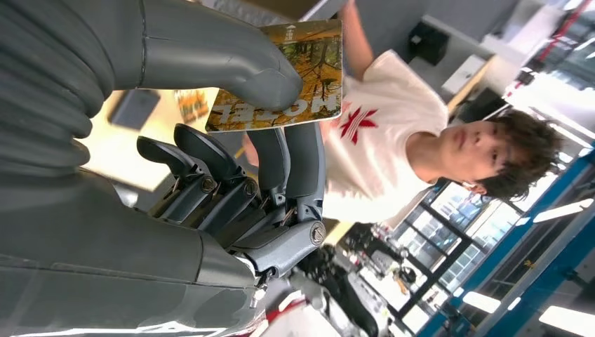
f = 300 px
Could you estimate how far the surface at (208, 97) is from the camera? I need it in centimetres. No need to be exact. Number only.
52
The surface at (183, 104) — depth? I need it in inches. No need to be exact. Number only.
20
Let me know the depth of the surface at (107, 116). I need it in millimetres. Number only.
433
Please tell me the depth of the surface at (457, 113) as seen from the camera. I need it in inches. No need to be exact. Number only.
106
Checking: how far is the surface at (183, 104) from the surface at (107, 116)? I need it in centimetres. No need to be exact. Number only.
11
